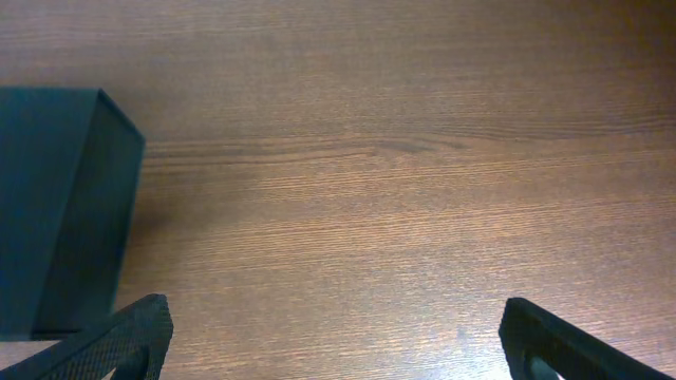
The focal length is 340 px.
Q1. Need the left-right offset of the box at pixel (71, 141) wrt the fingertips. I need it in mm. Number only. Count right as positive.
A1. -194

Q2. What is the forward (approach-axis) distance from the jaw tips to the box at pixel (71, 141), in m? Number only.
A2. 0.167

